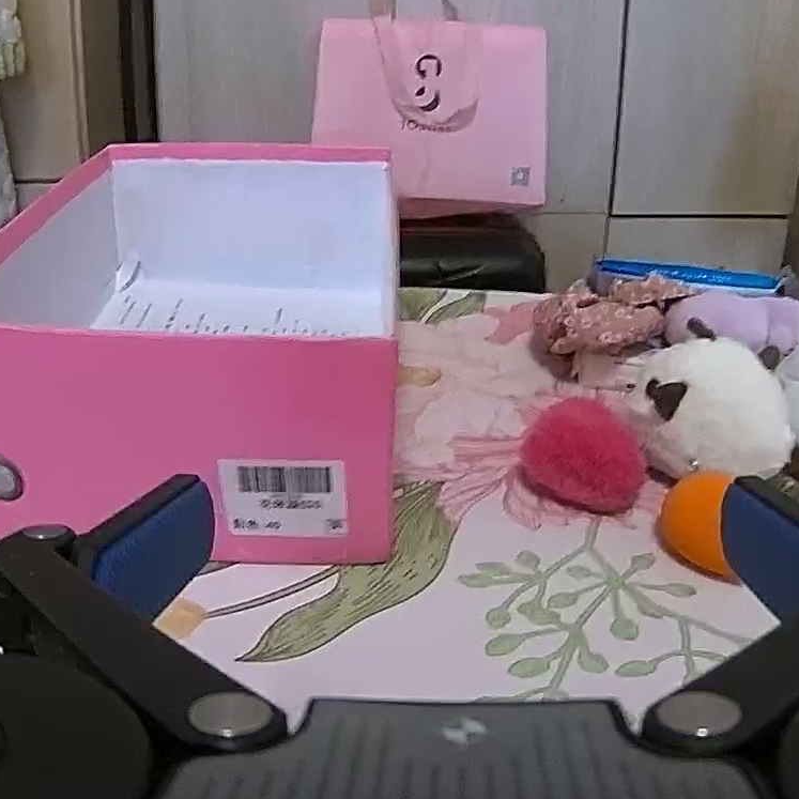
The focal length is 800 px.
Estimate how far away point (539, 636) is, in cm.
29.1
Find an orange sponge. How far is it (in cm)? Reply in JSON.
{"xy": [698, 522], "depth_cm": 32.1}
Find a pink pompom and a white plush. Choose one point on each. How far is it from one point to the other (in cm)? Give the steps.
Pink pompom: pixel (584, 458), depth ≈ 35.4 cm
White plush: pixel (718, 410), depth ≈ 35.9 cm
Offset across the image ≈ 6.8 cm
Depth offset = 35.9 - 35.4 = 0.5 cm
Distance = sqrt(offset across the image^2 + depth offset^2) = sqrt(6.8^2 + 0.5^2) = 6.8 cm
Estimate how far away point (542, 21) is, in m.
1.125
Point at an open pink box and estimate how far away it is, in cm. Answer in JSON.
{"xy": [172, 429], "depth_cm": 28.6}
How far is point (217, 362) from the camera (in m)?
0.275
